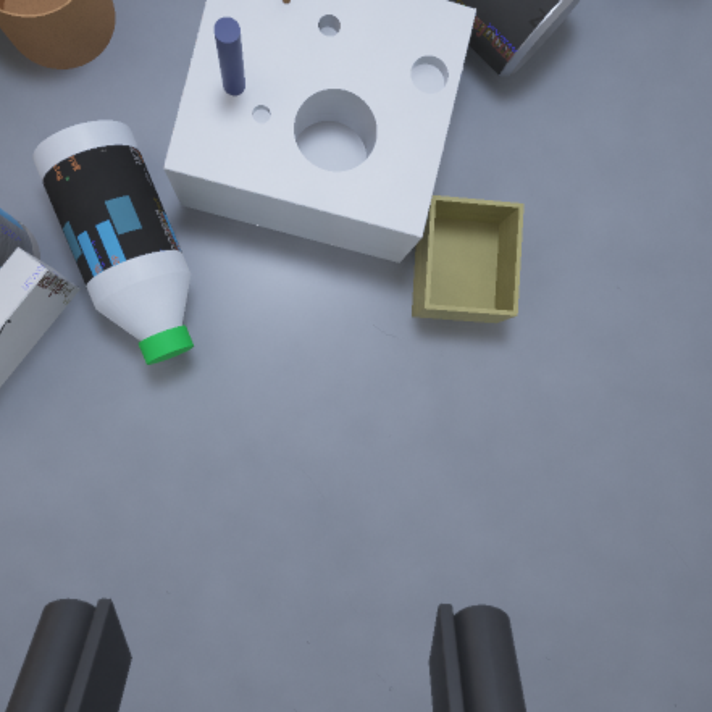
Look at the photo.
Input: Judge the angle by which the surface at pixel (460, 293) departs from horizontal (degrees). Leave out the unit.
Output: 0
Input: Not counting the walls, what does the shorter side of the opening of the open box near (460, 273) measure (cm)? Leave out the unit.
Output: 5
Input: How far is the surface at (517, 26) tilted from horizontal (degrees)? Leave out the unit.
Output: 48
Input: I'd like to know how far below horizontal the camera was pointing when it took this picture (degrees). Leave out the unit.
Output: 83
